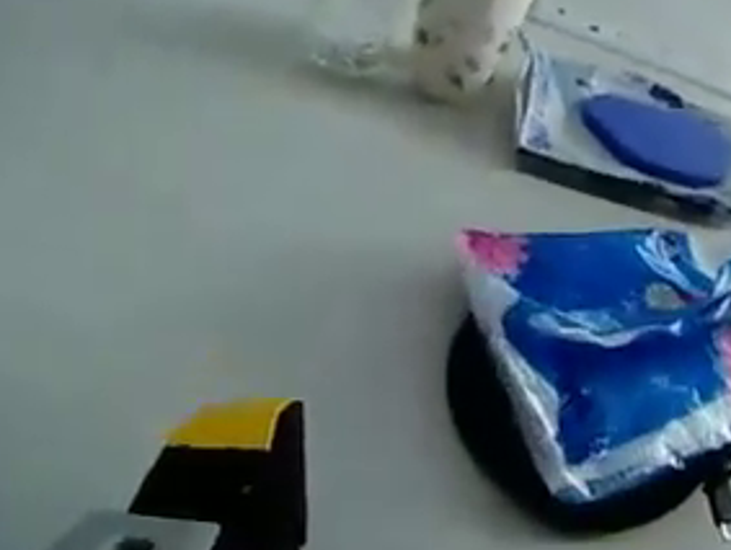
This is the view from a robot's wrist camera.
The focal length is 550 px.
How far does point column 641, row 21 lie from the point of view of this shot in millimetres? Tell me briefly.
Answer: It's 436 mm away.
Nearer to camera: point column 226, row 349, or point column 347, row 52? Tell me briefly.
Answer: I'd say point column 226, row 349.
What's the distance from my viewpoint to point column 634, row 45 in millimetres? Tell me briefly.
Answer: Around 396 mm.
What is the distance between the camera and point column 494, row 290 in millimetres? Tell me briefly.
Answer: The camera is 182 mm from point column 494, row 290.
